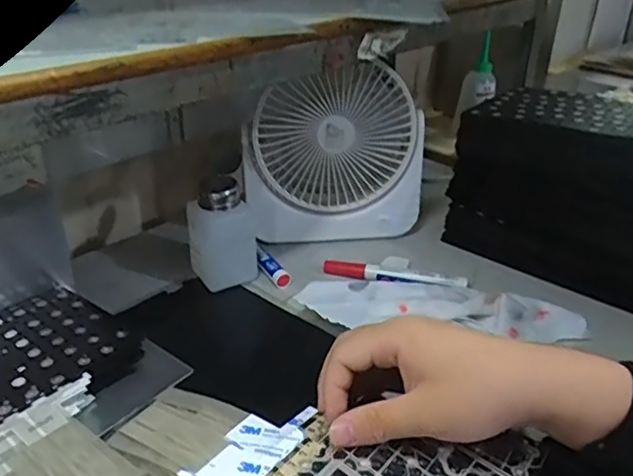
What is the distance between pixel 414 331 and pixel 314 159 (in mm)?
319

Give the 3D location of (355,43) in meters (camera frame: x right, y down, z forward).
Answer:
(0.030, -0.150, 0.447)

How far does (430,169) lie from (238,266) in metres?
0.39

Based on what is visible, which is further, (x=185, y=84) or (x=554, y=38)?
(x=554, y=38)

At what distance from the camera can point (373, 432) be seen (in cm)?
32.6

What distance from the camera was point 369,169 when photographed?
0.61 meters

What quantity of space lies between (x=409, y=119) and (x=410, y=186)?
0.07m

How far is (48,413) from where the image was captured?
386 millimetres

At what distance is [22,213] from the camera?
52.0cm

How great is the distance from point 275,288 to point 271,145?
0.15 m

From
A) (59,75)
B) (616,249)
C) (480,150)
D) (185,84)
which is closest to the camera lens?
(59,75)

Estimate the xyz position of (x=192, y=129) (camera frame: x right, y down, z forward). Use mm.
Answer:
(-152, -134, 712)

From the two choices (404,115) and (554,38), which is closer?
(404,115)

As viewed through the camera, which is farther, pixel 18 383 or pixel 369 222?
pixel 369 222

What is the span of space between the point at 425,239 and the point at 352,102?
19.0 centimetres

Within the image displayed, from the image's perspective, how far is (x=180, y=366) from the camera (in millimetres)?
471

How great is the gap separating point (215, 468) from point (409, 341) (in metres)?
0.13

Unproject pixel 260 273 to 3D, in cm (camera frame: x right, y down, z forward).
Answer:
(-5.6, 3.6, 58.4)

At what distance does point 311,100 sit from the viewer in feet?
1.86

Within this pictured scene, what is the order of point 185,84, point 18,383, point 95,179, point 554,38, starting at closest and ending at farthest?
point 185,84 < point 18,383 < point 95,179 < point 554,38

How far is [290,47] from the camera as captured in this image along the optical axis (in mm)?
401

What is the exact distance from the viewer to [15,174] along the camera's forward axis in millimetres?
471

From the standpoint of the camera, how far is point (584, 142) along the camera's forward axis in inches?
20.65
